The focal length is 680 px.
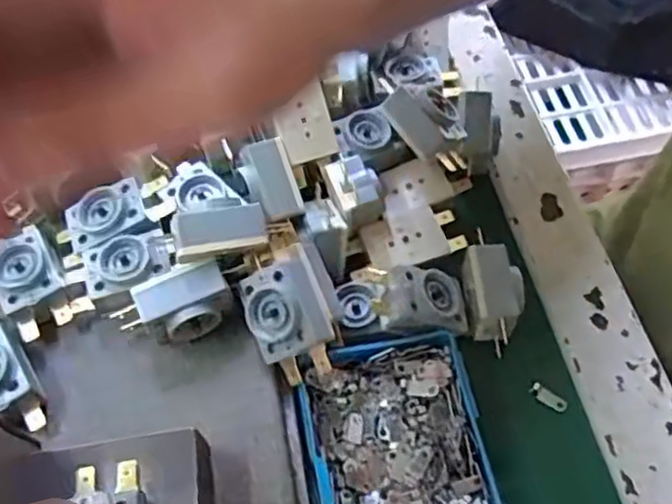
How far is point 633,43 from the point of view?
65.2 cm

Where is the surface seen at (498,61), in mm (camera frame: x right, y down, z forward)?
(97, -114, 410)

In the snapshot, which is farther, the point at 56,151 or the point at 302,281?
the point at 302,281

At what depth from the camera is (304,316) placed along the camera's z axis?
27.6 cm

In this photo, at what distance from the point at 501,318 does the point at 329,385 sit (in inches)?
3.18

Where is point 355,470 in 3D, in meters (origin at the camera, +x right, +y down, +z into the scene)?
(0.008, 0.091, 0.282)

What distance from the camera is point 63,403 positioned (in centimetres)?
28.1

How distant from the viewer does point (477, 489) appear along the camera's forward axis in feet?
0.894

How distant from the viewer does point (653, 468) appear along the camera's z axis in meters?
0.286

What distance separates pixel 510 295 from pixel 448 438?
6.9cm

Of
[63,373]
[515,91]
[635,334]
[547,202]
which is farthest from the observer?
[515,91]

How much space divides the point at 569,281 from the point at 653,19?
41.9 cm

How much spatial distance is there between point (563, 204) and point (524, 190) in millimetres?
21

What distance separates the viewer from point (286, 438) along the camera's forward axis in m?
0.271

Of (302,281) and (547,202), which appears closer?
(302,281)

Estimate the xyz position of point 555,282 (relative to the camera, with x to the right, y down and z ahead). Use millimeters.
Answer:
(107, 15, 334)

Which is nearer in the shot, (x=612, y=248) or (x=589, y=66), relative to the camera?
(x=612, y=248)

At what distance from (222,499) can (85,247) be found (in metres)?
0.125

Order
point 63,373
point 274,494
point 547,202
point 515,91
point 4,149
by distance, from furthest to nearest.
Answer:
1. point 515,91
2. point 547,202
3. point 63,373
4. point 274,494
5. point 4,149

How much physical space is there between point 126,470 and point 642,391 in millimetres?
220

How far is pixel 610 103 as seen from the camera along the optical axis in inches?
26.63

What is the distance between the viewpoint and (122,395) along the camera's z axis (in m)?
0.284

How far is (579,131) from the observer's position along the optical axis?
66.5 cm
